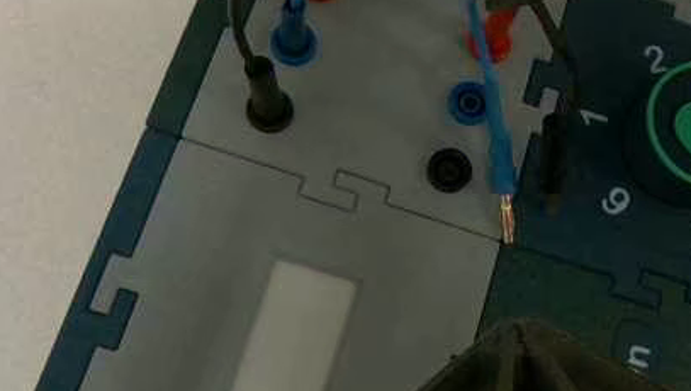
(1) How far is the spot at [637, 294] from where the picture was taken in cm?
Solution: Maybe 21.6 cm.
(2) Camera distance of the spot at [542, 240] in cm?
Solution: 21.9 cm.
(3) Is the distance from the camera to the spot at [95, 194] greater than the distance to the spot at [297, 124]? (yes/no)
Solution: Yes.
(4) What's the depth to the spot at [163, 148] in cm?
Solution: Estimated at 22.0 cm.
(5) Find the depth of the spot at [345, 118]. Answer in cm.
Solution: Looks like 22.5 cm.
(6) What's the straight distance from the spot at [297, 124] over to the spot at [95, 194] in cm?
Solution: I get 11.6 cm.
